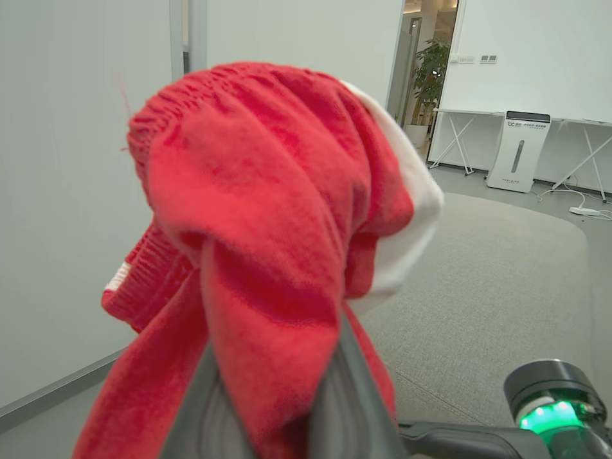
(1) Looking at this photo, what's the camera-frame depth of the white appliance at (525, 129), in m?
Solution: Roughly 2.445m from the viewpoint.
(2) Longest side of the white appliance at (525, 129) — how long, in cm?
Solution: 62.8cm or so.
